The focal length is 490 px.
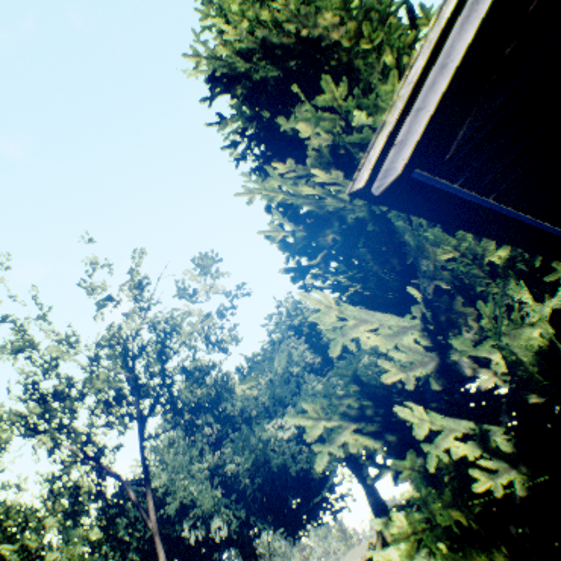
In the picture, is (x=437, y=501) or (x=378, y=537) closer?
(x=437, y=501)

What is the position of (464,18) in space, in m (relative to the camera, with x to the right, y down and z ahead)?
(0.93, -1.34, 2.64)

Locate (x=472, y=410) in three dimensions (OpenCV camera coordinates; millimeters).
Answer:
(3310, 2282, 8976)

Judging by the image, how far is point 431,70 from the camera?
274 cm

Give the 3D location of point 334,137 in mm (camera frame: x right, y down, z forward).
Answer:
(1062, -2977, 10332)

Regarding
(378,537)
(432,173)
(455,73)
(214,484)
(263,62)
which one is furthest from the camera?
(378,537)

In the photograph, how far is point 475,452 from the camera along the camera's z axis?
690 centimetres

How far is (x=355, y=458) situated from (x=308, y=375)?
38.0 ft

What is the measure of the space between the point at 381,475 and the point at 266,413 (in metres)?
48.6

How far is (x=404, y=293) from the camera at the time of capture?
10.1 metres

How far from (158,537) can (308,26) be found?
2563 cm

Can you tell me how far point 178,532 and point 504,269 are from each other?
4325 cm

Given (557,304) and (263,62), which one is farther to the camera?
(263,62)

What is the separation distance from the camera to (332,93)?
9.47 m

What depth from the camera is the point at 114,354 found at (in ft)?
87.0

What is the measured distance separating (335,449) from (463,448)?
2.28m

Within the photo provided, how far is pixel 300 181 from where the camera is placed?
11718mm

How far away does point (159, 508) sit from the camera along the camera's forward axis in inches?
1704

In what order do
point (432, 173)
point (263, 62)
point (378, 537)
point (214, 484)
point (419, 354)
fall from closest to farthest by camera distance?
point (432, 173) < point (419, 354) < point (263, 62) < point (214, 484) < point (378, 537)

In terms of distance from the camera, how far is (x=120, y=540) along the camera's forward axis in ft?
157

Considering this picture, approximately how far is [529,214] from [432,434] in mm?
6214

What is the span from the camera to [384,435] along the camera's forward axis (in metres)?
8.65

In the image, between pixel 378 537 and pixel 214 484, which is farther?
pixel 378 537
